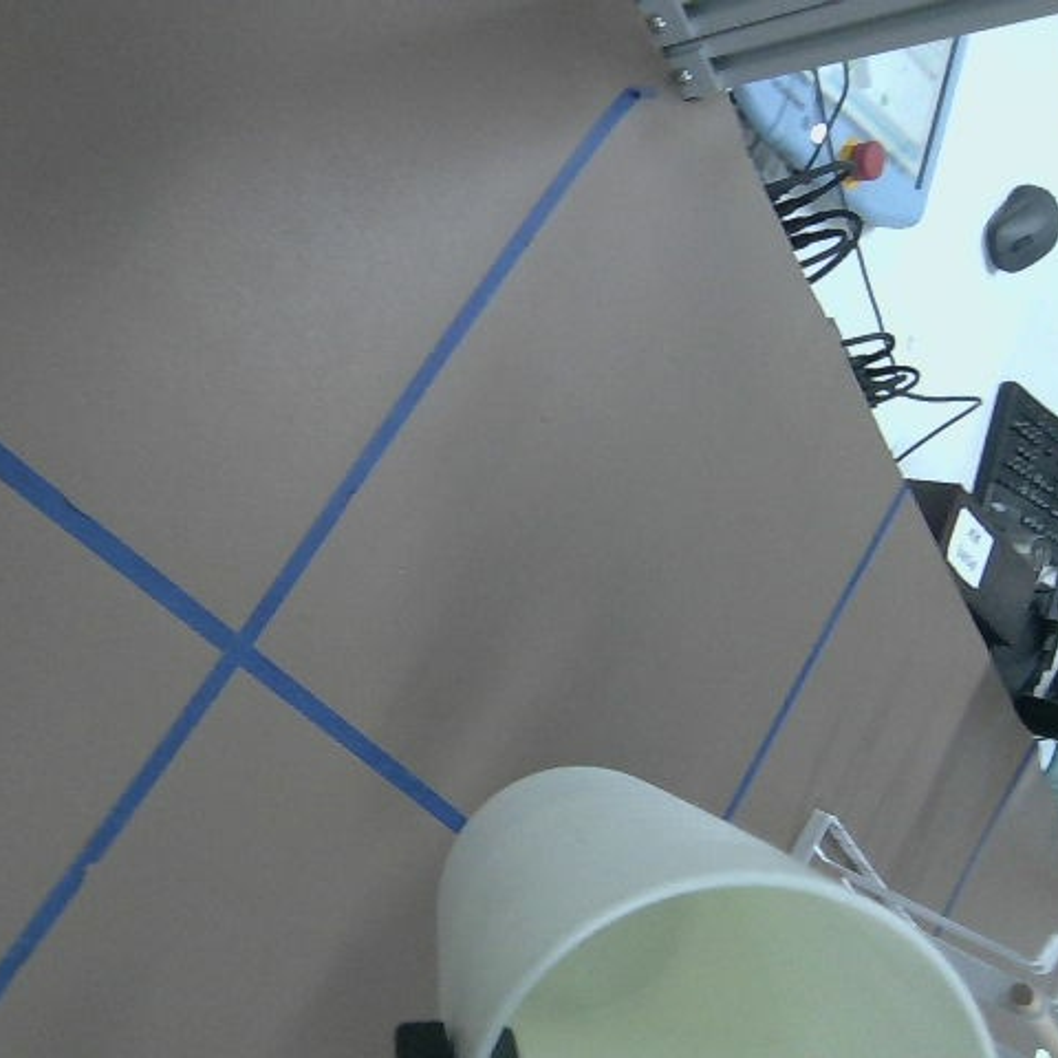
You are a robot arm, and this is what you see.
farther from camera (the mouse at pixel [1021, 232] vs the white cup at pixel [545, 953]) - The mouse.
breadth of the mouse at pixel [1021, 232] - 9 centimeters.
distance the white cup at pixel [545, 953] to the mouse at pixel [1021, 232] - 107 centimeters.
